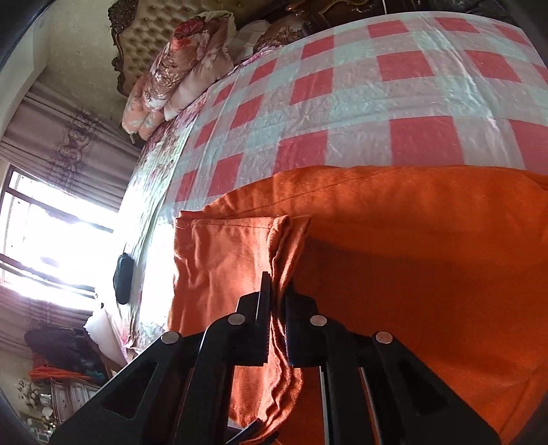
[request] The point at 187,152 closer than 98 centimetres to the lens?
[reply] Yep.
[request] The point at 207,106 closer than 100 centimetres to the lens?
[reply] Yep.
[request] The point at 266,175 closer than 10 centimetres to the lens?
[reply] Nope.
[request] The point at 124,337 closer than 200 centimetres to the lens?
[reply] Yep.
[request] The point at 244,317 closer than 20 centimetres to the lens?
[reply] Yep.
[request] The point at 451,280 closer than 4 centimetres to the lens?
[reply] Nope.
